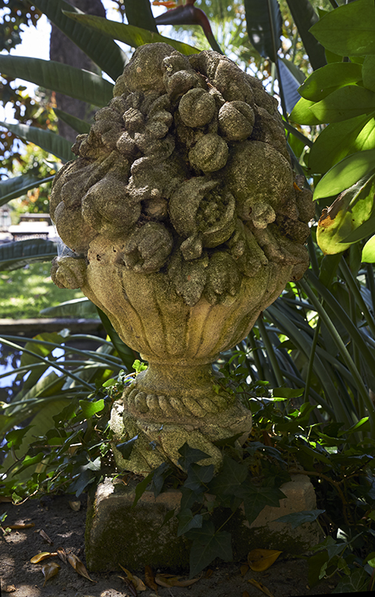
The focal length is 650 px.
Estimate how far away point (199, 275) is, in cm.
102.6
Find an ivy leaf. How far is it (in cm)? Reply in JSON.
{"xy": [208, 548], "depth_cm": 99.8}
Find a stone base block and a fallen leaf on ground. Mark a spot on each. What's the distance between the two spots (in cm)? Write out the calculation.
Stone base block: at (172, 549), depth ≈ 109.5 cm
Fallen leaf on ground: at (173, 581), depth ≈ 105.8 cm
Difference in the image plane ≈ 3.7 cm
Depth difference = 109.5 − 105.8 = 3.7 cm
Distance = √(difference in the image plane² + depth difference²) = √(3.7² + 3.7²) = 5.2 cm
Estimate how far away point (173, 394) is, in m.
1.166
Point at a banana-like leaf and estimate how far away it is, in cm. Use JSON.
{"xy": [128, 33], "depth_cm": 133.5}
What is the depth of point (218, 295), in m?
1.035
